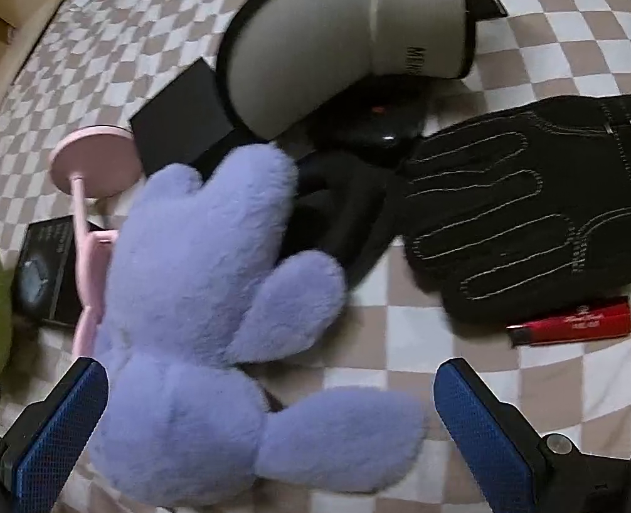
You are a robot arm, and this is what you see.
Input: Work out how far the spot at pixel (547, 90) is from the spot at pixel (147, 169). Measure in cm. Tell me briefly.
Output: Approximately 31.5 cm.
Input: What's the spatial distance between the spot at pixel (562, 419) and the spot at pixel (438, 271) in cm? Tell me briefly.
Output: Somewhere around 11.2 cm.
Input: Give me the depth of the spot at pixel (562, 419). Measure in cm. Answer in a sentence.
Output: I'd estimate 16.6 cm.
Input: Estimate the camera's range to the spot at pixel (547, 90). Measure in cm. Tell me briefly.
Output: Around 22.5 cm.
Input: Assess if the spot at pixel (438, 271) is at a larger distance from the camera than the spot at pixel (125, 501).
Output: No.
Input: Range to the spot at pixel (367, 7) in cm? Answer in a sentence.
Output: It's 17.4 cm away.
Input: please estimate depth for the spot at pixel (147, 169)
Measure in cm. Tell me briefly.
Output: 28.6 cm from the camera.
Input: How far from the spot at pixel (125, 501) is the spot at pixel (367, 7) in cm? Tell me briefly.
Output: Around 37.7 cm.
